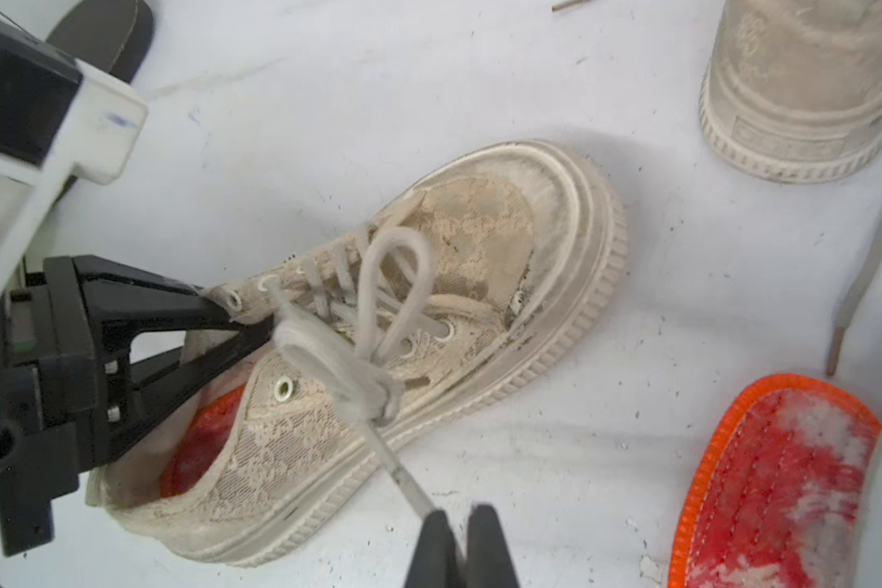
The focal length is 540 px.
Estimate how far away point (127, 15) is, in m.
0.477
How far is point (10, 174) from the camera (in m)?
0.160
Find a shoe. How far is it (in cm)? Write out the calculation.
Location: (485, 269)
Edge pixels: (114, 515), (599, 173)
Span in pixels = sqrt((599 - 114)^2 + (515 - 173)^2) = 593 px
Real span ≈ 24.0 cm
Depth = focal length * real span / span in pixels = 540 * 24.0 / 593 = 21.9 cm
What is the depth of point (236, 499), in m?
0.219
